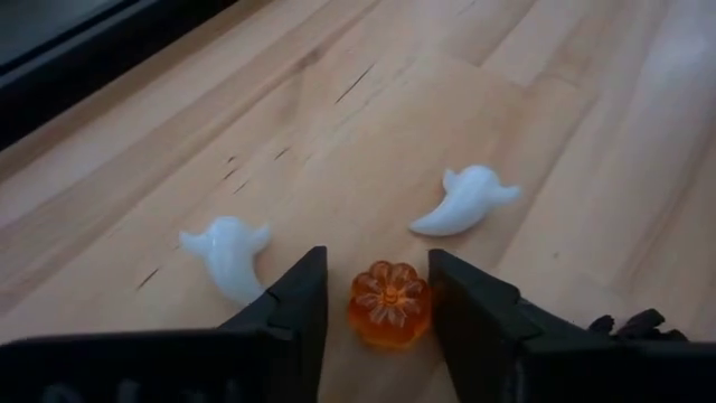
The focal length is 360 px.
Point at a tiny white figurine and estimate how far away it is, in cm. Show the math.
Location: (476, 194)
Opposite edges: (411, 228), (496, 174)
Apparent size = √((496 - 411)² + (228 - 174)²) = 101 px
Actual size ≈ 3.1 cm
Distance = focal length × actual size / apparent size = 360 × 3.1 / 101 = 11.0 cm
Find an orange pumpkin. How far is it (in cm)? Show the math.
Location: (388, 306)
Opposite edges: (350, 300), (431, 309)
Apparent size = √((431 - 350)² + (309 - 300)²) = 81 px
Actual size ≈ 2.1 cm
Distance = focal length × actual size / apparent size = 360 × 2.1 / 81 = 9.3 cm
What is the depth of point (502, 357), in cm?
6.7
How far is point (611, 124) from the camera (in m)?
0.130
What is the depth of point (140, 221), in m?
0.115
